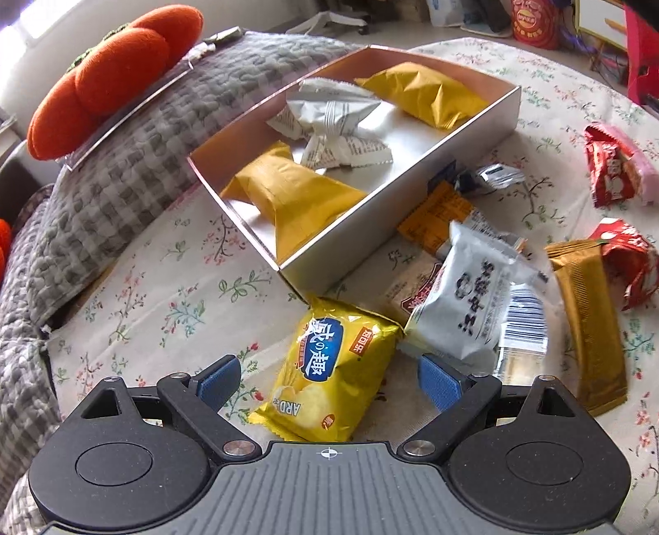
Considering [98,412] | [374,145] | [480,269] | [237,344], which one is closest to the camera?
[98,412]

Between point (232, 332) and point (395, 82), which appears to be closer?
point (232, 332)

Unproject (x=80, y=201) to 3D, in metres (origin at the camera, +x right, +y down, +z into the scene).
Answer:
(-0.294, -0.099, 0.263)

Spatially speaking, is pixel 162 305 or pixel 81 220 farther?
pixel 81 220

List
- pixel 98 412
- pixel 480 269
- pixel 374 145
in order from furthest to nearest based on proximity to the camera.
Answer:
pixel 374 145
pixel 480 269
pixel 98 412

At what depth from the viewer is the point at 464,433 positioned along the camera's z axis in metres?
0.067

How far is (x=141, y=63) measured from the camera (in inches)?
10.37

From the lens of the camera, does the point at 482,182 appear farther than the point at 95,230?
No

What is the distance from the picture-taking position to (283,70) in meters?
0.291

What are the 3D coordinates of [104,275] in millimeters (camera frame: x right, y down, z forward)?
(-259, -11, 285)

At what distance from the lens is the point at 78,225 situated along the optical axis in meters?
0.261

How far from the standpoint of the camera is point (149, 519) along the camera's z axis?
0.113 ft

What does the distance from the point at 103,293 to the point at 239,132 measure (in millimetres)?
222

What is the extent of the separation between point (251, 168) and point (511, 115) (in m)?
0.222

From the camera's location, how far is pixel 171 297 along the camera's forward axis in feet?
0.770

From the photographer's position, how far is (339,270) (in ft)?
0.624

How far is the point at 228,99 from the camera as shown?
28.5 centimetres

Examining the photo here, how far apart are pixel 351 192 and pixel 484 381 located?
143 mm

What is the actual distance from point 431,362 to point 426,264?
0.085 m

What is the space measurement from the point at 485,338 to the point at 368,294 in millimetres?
79

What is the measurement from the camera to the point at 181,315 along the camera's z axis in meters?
0.224

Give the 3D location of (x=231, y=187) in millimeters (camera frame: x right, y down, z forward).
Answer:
(-79, -78, 230)

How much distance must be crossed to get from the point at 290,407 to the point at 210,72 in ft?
1.334
